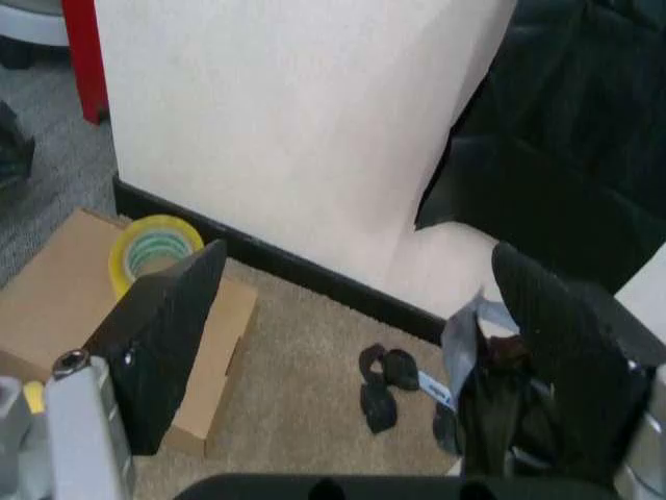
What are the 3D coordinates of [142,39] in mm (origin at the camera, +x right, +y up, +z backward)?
(-239, 203, -417)

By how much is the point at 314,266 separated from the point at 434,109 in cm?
28.7

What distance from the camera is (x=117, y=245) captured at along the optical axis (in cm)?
44.3

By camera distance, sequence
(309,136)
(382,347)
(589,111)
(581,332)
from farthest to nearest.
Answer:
1. (382,347)
2. (309,136)
3. (589,111)
4. (581,332)

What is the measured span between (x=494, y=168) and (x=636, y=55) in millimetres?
145

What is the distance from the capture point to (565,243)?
1.482ft

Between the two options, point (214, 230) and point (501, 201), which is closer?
point (501, 201)

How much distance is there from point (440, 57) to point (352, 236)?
243mm

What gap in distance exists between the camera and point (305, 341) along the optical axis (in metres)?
0.58

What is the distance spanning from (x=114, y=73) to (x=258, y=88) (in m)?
0.20

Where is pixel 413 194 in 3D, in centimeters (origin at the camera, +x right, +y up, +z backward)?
(11.9, 6.6, -49.2)

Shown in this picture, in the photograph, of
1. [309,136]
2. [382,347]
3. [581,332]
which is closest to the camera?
[581,332]

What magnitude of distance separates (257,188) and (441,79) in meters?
0.29

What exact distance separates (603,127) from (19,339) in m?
0.69

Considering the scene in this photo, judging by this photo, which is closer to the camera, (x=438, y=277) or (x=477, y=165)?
(x=477, y=165)

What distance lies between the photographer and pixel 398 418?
1.813ft

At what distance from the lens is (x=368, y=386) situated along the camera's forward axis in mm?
561

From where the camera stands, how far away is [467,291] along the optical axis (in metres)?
0.58

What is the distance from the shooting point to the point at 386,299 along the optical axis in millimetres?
614

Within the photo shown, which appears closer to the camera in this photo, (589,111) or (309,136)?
(589,111)

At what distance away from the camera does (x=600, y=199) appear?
411mm

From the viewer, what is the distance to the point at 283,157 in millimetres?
495

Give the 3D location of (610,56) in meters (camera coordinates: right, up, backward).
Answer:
(0.271, 0.145, -0.327)
